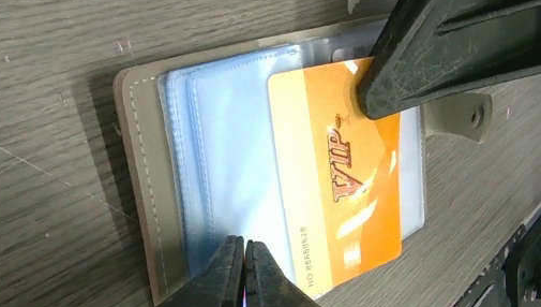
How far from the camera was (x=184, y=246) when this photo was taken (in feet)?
0.445

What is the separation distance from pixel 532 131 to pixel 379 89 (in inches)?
10.07

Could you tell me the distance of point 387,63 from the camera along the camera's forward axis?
16.3 centimetres

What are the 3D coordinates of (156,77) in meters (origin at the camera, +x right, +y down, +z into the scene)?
(-0.031, -0.020, 0.125)

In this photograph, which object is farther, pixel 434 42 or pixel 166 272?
pixel 434 42

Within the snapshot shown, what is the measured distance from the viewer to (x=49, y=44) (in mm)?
113

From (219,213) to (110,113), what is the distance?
0.044 metres

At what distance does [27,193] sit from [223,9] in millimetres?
81

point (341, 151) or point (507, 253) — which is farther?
point (507, 253)

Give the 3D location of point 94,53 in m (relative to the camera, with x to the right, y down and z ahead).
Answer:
(-0.046, -0.026, 0.121)

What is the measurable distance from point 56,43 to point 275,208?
84 millimetres

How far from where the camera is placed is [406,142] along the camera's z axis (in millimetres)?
213

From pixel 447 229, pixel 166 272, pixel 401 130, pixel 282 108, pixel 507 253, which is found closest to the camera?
pixel 166 272

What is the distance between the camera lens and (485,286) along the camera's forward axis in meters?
0.326

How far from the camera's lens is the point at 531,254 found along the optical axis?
0.360 metres

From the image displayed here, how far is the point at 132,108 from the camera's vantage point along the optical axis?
0.122 m

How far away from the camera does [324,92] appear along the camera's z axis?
0.543 feet

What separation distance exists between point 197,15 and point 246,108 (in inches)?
1.25

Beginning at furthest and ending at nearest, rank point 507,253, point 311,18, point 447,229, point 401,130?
point 507,253
point 447,229
point 401,130
point 311,18

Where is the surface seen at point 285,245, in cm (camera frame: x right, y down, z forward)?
(0.5, 3.3, 16.4)

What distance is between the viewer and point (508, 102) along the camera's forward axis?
326mm

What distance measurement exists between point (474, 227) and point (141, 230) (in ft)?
0.794

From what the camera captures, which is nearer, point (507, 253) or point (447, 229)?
point (447, 229)
